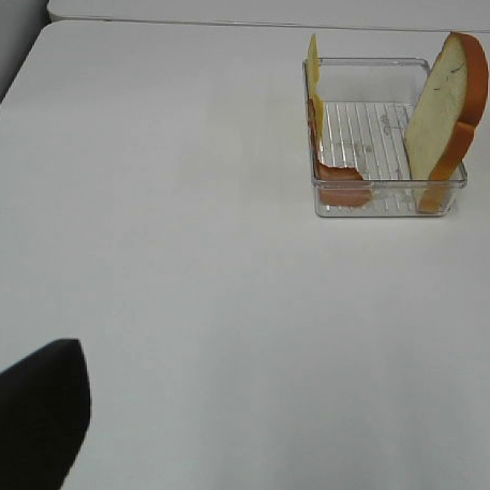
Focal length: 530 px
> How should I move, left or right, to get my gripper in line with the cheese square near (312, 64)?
right
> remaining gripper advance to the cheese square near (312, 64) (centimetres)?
44.4 cm
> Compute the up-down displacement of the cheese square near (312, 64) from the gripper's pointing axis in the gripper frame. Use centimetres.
up: 4.3 cm
